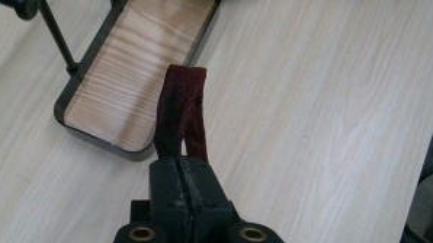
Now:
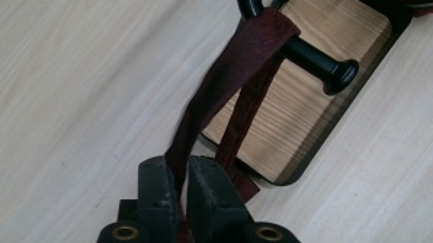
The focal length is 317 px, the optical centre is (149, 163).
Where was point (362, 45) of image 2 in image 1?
[196, 23]
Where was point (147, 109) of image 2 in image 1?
[20, 116]
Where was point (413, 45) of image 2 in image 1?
[241, 16]
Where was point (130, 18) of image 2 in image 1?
out of view
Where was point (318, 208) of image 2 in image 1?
hidden
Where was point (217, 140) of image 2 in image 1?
[82, 128]
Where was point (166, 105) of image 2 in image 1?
[37, 109]
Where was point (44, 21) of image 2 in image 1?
out of view
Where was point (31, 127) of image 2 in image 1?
out of view
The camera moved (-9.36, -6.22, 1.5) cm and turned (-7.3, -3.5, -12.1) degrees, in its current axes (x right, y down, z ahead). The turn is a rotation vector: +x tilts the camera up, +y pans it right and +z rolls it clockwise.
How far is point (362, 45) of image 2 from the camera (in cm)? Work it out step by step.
Same point in image 1: (196, 23)
Lens distortion: small
With the camera's turn undone = (196, 23) rotated by (7.3, 3.5, 12.1) degrees = (255, -14)
Disparity in x = 255 − 362 = -107 px
Pixels from centre = 255 − 149 = 106 px
Depth = (focal length × move right − pixels from centre × move ahead) ÷ disparity = (317 × (-9.36) − 106 × 1.5) ÷ (-107) = (-2967.12 − 159) ÷ (-107) = -3126.12 ÷ (-107) = 29.2 cm
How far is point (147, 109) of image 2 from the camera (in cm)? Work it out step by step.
Same point in image 1: (20, 116)
Lens distortion: small
With the camera's turn undone = (20, 116) rotated by (7.3, 3.5, 12.1) degrees = (55, 51)
Disparity in x = 55 − 147 = -92 px
Pixels from centre = 55 − 149 = -94 px
Depth = (focal length × move right − pixels from centre × move ahead) ÷ disparity = (317 × (-9.36) − (-94) × 1.5) ÷ (-92) = (-2967.12 − (-141)) ÷ (-92) = -2826.12 ÷ (-92) = 30.7 cm
